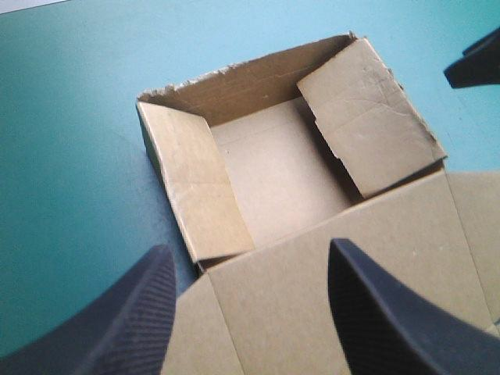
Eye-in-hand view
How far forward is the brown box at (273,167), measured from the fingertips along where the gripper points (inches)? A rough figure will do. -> 14 inches
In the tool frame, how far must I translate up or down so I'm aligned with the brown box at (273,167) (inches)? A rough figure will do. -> down 4 inches
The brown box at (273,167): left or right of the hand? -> right
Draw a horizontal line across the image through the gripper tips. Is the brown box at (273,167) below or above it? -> above
